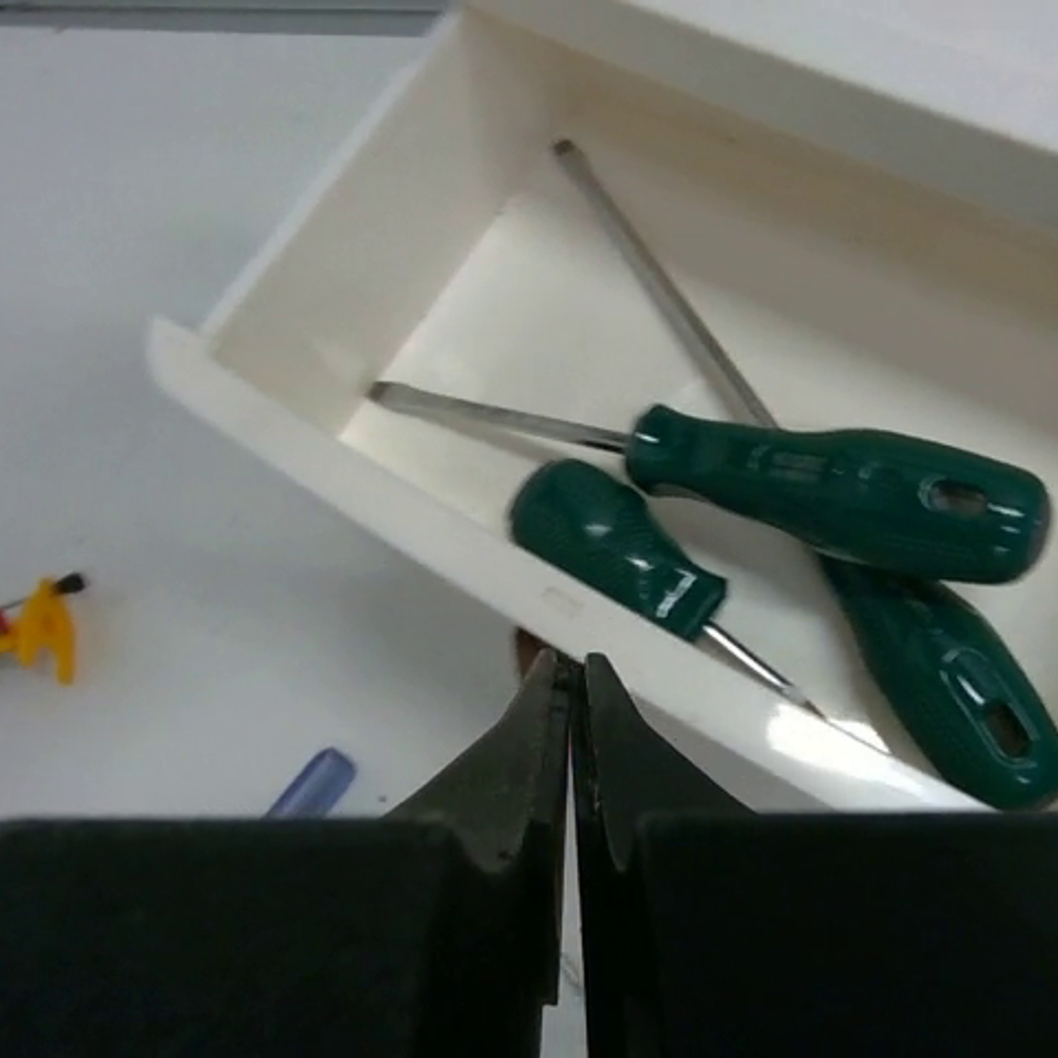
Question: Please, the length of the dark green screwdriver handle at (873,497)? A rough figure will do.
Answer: ~96 mm

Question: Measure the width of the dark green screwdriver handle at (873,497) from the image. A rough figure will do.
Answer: ~29 mm

